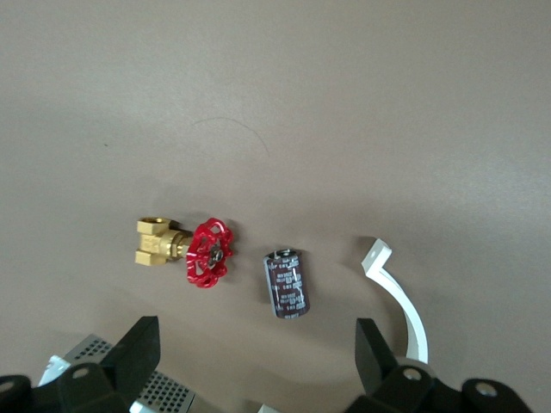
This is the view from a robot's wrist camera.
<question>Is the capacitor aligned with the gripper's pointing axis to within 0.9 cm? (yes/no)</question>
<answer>No.</answer>
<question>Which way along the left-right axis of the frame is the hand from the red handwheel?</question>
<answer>Right.</answer>
